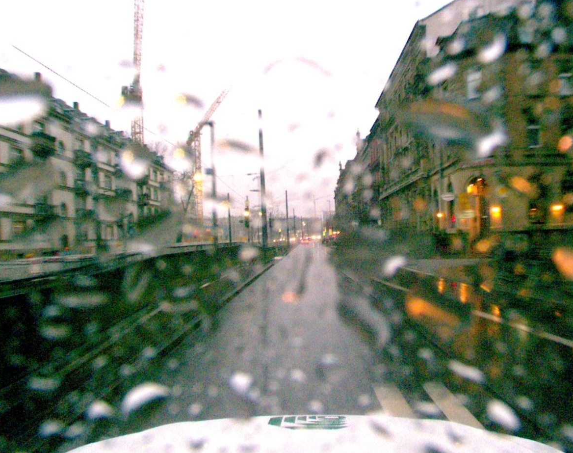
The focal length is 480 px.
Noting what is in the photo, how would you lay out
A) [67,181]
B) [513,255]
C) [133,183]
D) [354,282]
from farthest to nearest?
[133,183], [67,181], [354,282], [513,255]

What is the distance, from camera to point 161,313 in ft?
25.6

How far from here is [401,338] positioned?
699 centimetres

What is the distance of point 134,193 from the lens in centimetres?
6969

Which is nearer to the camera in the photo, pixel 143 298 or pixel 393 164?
pixel 143 298

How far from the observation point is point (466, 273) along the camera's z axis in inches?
663

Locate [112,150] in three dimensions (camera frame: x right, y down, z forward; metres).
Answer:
(-22.60, -9.69, 62.62)

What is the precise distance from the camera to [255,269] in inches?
839

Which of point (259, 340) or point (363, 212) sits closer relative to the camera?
point (259, 340)

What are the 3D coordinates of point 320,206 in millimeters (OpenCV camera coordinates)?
(3312, -1831, 46178)

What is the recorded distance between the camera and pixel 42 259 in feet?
88.3

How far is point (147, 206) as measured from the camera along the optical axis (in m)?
75.4

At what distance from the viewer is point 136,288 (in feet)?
23.6

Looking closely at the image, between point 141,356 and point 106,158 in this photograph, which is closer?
point 141,356

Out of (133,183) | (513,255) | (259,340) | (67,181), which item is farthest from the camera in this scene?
(133,183)

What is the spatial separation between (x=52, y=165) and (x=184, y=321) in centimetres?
4607

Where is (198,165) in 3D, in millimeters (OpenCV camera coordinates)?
(-2648, -1803, 14556)

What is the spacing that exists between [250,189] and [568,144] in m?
20.2

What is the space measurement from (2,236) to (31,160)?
8331mm

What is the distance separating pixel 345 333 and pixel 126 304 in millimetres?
3249

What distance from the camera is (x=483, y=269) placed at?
16609 millimetres

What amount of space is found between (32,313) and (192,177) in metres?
10.4

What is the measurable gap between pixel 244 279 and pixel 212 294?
14.3 feet
